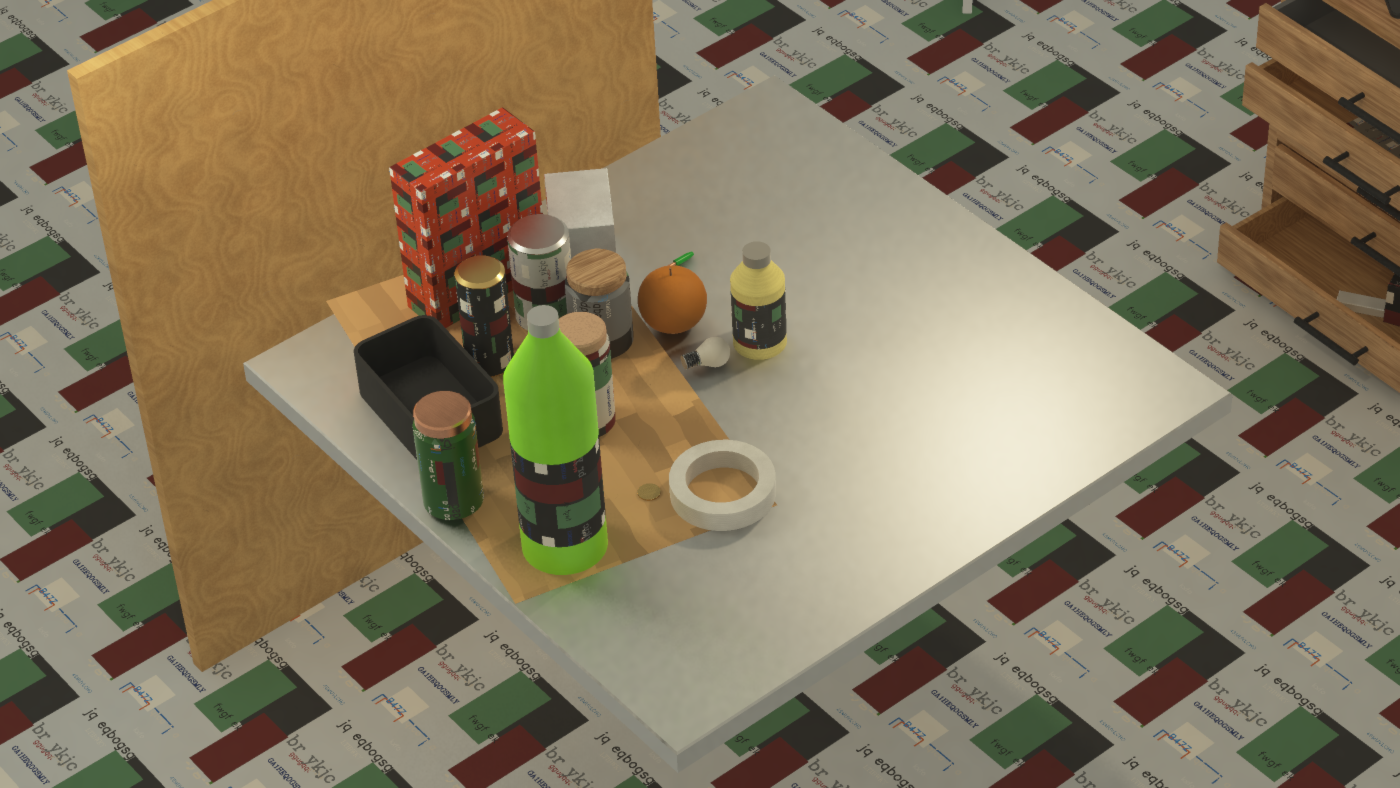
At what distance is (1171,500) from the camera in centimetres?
439.5

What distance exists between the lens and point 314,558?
4.269 metres

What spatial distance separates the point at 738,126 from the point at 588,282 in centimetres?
43.9

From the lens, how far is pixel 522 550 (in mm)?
3399

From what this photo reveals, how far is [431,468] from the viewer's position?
3385 mm

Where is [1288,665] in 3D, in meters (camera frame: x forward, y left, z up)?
(4.174, -0.734, -0.339)

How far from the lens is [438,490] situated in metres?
3.403

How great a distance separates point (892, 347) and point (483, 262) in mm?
451

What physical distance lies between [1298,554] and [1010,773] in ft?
1.743

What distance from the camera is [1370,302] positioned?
15.130 ft

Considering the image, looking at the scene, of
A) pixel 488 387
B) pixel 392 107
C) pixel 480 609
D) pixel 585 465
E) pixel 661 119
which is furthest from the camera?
pixel 661 119

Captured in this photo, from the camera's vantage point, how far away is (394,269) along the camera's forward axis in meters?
4.084

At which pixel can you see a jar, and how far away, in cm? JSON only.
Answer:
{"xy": [447, 455], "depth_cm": 336.8}

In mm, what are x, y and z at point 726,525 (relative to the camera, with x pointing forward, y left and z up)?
(3406, -27, -134)

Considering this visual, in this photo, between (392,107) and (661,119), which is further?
(661,119)

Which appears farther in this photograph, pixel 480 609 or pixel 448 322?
pixel 480 609

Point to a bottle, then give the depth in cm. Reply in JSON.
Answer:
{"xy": [555, 449], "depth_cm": 325.5}

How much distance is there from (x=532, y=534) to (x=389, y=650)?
95.3cm

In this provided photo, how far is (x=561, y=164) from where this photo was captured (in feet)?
13.727
